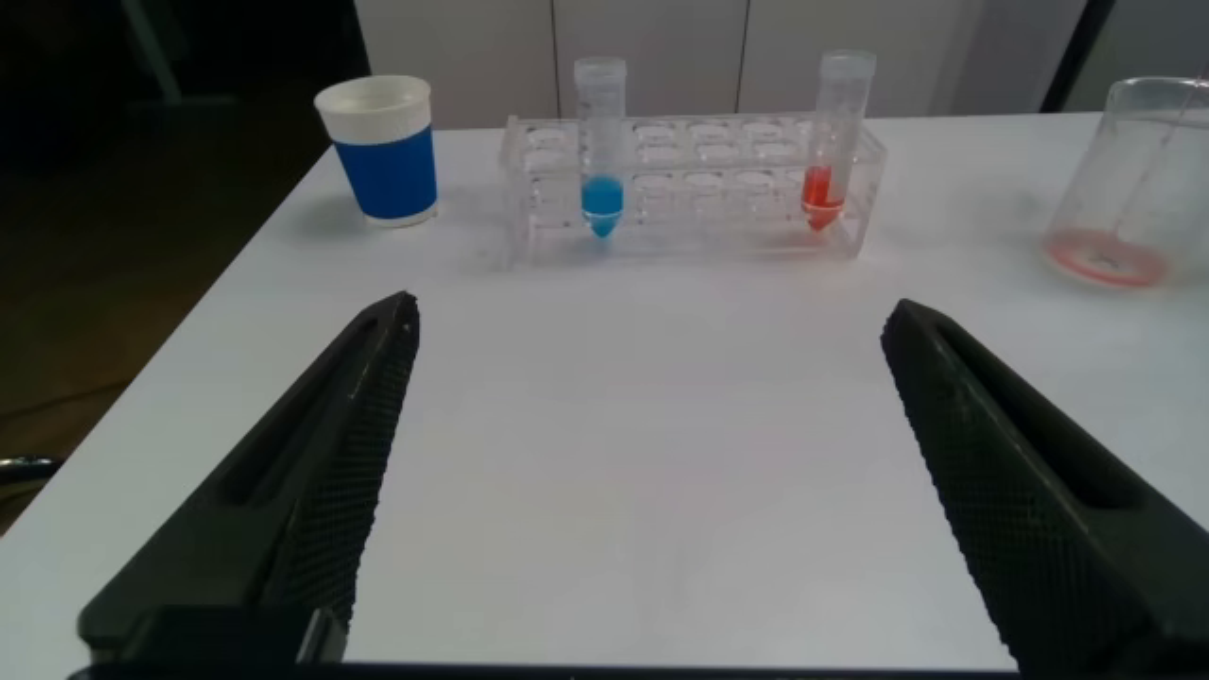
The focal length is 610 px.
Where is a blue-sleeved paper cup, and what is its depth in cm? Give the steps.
Location: (388, 172)
Opposite edges: (371, 78), (380, 225)
Size in pixels = √((380 − 371)² + (225 − 78)²) = 147 px
Physical size ≈ 10.7 cm
Depth = focal length × physical size ÷ size in pixels = 610 × 10.7 ÷ 147 = 44.4 cm
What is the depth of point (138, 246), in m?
1.981
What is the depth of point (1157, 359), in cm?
33.1
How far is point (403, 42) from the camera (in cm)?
111.0
